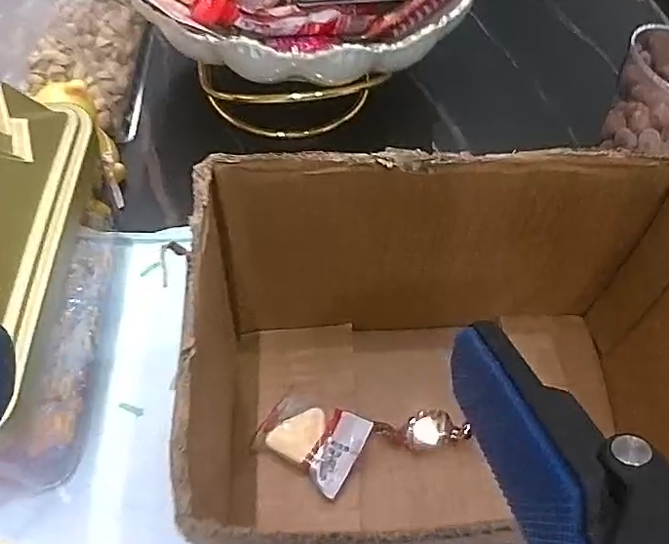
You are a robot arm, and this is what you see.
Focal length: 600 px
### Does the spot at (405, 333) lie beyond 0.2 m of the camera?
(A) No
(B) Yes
B

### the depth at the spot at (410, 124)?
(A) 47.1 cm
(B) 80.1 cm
A

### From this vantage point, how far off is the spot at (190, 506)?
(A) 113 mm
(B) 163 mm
B

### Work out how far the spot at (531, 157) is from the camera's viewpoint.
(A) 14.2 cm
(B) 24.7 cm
B

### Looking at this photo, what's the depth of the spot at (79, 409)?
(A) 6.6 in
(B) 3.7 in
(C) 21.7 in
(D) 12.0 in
D

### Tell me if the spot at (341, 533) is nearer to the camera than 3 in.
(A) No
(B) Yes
A

